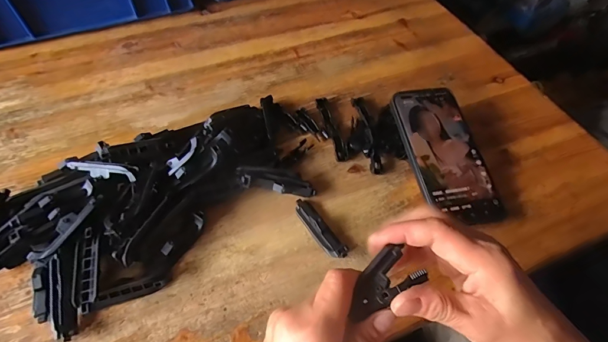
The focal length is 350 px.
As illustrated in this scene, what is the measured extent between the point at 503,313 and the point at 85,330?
12.17 inches

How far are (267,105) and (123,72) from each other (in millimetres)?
218

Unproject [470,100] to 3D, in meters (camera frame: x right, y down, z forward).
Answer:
(0.227, -0.096, 0.483)

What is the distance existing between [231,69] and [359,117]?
0.644 feet

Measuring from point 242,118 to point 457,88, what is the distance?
0.301m

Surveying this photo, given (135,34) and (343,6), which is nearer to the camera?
(135,34)

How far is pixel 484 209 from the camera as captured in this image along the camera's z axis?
0.354 m

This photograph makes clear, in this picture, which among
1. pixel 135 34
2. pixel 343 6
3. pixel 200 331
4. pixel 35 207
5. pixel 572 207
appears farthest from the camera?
pixel 343 6

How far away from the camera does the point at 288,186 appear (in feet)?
1.176

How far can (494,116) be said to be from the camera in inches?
17.80

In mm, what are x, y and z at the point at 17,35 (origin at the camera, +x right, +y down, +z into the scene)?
(-406, -192, 500)

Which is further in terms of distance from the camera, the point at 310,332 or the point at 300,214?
the point at 300,214

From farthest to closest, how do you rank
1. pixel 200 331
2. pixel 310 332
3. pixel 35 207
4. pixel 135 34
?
pixel 135 34, pixel 35 207, pixel 200 331, pixel 310 332

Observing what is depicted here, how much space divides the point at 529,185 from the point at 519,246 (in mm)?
84

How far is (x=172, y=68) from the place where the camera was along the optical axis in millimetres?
492

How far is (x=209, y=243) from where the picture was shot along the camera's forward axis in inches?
13.42

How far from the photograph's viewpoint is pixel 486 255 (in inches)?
8.31

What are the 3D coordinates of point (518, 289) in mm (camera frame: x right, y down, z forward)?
(126, 69, 208)

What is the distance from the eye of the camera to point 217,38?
54.0 centimetres

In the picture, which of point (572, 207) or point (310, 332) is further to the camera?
point (572, 207)

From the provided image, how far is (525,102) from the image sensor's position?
47.1 cm

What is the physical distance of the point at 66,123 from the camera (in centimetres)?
42.6

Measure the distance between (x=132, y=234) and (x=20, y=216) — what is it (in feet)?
0.336
